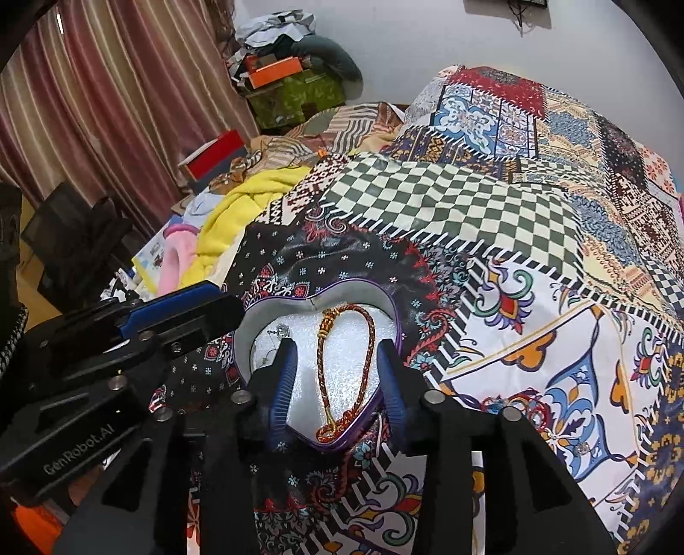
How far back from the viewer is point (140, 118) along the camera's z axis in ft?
3.258

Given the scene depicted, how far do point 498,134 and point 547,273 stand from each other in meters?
0.397

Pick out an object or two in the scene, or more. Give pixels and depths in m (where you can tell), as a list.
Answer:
- patchwork bedspread (470, 205): 0.197 m
- red-and-gold braided cord bracelet (342, 367)
- heart-shaped box (387, 318): 0.151 m

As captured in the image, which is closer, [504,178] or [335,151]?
[504,178]

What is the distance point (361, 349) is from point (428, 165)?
0.211m

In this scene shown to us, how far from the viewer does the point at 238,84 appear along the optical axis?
1.186 m

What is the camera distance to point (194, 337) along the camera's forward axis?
0.098 meters

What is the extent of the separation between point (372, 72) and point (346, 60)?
0.587ft

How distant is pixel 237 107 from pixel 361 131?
1.043 metres

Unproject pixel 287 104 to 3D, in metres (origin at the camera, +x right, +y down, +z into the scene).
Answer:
(-0.251, -0.977, 1.195)

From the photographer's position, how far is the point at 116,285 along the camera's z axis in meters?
0.364

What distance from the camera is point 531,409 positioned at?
113 mm

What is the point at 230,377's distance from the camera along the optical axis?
17.7 cm

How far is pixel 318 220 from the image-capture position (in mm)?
230

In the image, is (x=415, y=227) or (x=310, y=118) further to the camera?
(x=310, y=118)

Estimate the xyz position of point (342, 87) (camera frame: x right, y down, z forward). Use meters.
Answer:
(0.060, -1.249, 1.357)

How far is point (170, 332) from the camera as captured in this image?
0.296ft

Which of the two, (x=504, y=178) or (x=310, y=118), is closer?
(x=504, y=178)
